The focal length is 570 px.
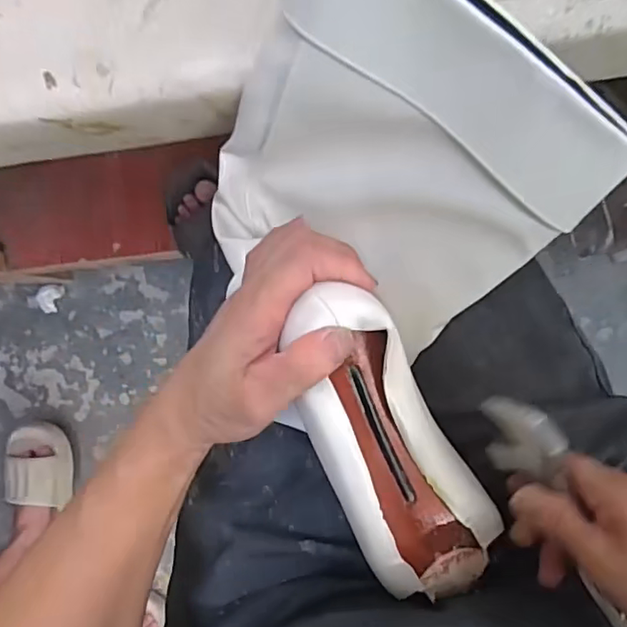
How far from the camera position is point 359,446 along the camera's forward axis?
29.9 centimetres

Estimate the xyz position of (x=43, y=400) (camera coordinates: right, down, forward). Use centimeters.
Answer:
(-49.9, 16.9, 105.8)

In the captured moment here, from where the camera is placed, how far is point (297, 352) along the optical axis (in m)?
0.264

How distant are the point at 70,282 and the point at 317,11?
893 millimetres

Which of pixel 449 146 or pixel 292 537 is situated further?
pixel 292 537

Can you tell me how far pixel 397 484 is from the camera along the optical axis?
11.94 inches

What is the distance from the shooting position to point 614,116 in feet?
0.880

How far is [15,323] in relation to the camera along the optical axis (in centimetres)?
107.4

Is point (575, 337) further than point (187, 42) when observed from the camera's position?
Yes

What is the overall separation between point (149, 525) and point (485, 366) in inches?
8.70

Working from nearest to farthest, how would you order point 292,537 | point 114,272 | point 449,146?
point 449,146 < point 292,537 < point 114,272

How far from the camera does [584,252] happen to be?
2.475 ft

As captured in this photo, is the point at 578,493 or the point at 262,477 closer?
the point at 578,493

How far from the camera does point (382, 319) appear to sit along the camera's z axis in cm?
27.7

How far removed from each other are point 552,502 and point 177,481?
206mm

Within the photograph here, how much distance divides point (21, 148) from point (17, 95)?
0.136 feet

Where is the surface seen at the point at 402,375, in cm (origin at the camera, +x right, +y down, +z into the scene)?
(4.8, 3.5, 30.1)

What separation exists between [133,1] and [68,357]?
2.809 ft

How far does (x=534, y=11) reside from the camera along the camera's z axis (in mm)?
300

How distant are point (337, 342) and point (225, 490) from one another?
0.607 ft

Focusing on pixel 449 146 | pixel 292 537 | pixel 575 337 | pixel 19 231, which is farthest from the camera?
pixel 19 231

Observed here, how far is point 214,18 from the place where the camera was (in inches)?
12.51

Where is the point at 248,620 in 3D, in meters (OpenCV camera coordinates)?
(-0.046, 0.220, 0.378)
